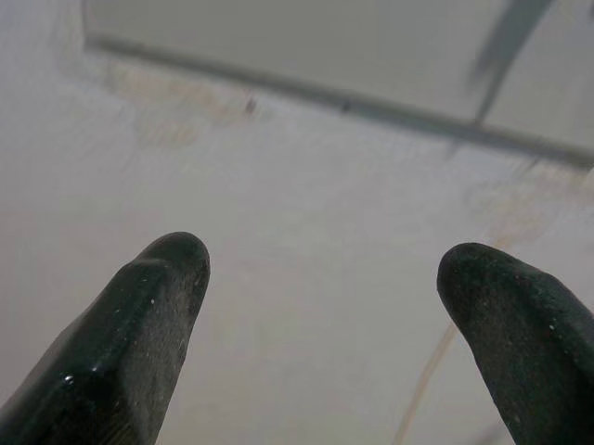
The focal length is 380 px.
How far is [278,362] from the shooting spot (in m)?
0.31

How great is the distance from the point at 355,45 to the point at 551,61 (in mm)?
99

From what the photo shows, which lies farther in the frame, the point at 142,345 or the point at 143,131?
the point at 143,131

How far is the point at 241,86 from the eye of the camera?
206 millimetres

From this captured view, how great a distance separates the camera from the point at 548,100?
0.20 m

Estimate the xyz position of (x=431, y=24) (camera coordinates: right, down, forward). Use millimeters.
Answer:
(64, -97, 184)

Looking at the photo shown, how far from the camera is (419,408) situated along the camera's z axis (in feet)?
1.07

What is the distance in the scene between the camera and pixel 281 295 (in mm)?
276

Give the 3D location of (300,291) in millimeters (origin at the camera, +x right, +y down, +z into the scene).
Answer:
(0, 51, 273)

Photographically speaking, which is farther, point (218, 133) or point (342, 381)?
point (342, 381)

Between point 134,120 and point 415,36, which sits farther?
point 134,120

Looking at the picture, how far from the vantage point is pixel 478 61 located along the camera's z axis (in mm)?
191

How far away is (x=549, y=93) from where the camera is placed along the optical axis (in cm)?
19.6

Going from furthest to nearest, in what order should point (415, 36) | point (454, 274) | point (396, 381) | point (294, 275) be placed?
1. point (396, 381)
2. point (294, 275)
3. point (415, 36)
4. point (454, 274)

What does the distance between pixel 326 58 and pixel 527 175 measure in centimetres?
13.7

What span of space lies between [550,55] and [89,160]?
264mm

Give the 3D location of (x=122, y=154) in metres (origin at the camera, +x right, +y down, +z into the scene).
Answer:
(-0.109, -0.041, 0.229)

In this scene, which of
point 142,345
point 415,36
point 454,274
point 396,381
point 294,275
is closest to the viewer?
point 142,345

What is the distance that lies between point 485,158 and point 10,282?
1.130 ft

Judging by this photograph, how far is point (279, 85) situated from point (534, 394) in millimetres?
182

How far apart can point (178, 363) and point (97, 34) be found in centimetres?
19.0

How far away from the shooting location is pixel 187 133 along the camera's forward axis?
0.22m

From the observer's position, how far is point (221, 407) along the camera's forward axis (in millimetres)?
337
